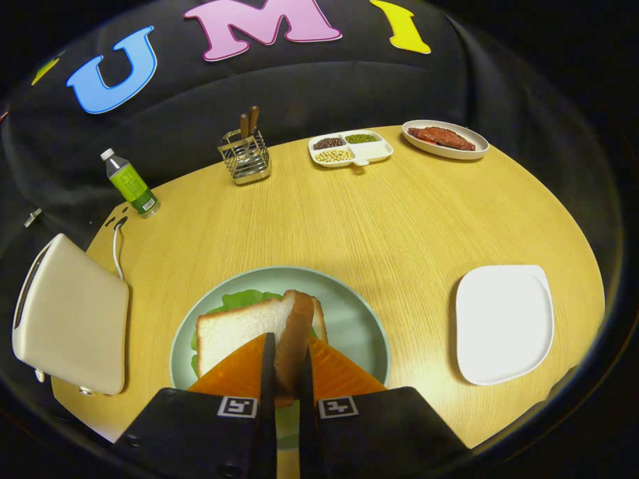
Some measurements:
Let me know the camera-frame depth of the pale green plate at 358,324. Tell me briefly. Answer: Around 19.4 centimeters.
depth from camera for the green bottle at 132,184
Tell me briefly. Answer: 36.3 centimeters from the camera.
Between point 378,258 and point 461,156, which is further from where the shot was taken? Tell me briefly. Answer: Farther: point 461,156
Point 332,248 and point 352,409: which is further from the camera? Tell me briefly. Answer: I think point 332,248.
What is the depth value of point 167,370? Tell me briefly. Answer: 17.7 centimeters, roughly.
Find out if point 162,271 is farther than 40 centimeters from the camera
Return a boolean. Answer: False
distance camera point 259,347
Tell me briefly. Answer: That's 11.7 centimeters.
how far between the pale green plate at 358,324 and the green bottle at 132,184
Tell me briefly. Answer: It's about 52.8 centimeters.
